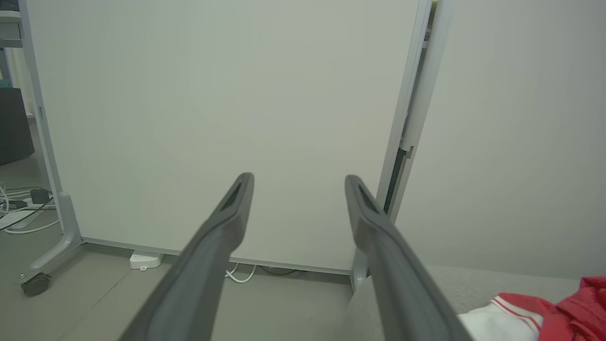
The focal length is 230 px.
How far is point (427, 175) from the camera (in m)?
0.627
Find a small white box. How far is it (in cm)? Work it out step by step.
Position in the image: (146, 259)
Edge pixels: (129, 259), (160, 263)
Apparent span = √((160 - 129)² + (263 - 259)²) = 31 px
Actual span ≈ 9.9 cm
Distance from the camera = focal length × actual span / apparent span = 230 × 9.9 / 31 = 73.5 cm
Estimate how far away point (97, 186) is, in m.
0.687
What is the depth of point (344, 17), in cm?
51.4
